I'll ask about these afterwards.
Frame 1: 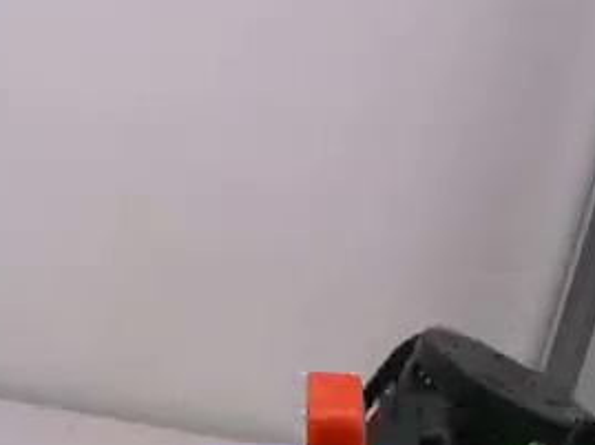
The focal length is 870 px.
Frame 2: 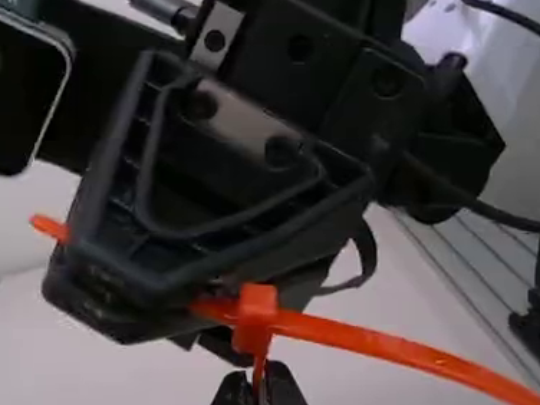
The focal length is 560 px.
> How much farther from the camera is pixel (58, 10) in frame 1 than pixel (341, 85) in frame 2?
72.2 cm
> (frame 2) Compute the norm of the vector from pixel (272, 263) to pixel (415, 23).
23.8 cm
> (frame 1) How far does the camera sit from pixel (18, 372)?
99.5 cm
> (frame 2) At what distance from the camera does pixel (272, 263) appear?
10.1 cm
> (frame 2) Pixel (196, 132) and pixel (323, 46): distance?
4.6 cm
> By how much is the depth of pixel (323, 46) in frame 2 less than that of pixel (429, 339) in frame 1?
13.3 cm
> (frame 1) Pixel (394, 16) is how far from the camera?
87.2 cm
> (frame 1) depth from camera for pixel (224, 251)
95.0 cm
